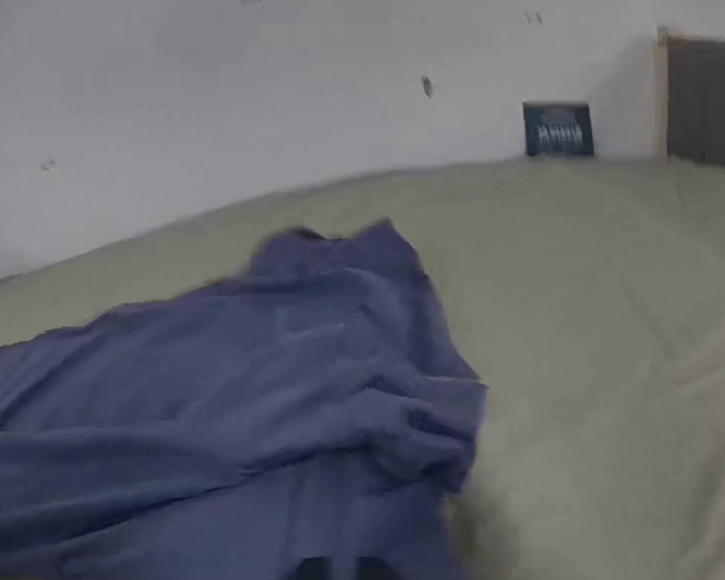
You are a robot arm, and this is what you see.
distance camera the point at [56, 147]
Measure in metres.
about 0.885 metres

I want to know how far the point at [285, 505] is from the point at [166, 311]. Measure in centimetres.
about 28.5 centimetres

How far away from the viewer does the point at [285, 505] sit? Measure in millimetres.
about 194 millimetres

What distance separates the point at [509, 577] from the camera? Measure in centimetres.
about 15.0 centimetres

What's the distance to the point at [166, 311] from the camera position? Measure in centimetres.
about 40.8 centimetres

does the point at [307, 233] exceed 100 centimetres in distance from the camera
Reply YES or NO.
NO

